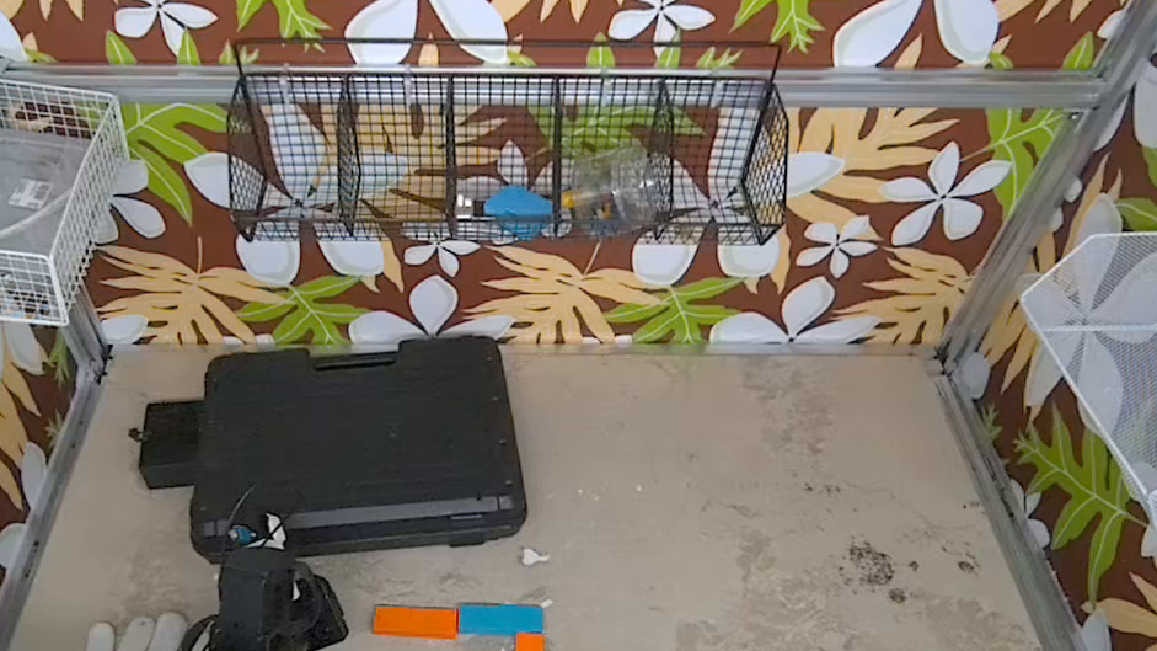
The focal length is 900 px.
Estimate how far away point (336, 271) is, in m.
1.177
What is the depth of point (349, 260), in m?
1.162
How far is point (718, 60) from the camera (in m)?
0.949
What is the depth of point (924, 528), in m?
1.057
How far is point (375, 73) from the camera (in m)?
0.927
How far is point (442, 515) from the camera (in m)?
0.986
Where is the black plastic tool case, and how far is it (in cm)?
(283, 455), 101.9 cm
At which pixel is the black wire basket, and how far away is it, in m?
(398, 140), 0.980 m
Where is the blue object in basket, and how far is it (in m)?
(514, 207), 0.960 m
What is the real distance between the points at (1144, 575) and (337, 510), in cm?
84.2
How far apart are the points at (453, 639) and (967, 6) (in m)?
0.831
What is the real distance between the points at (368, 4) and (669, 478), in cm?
62.4
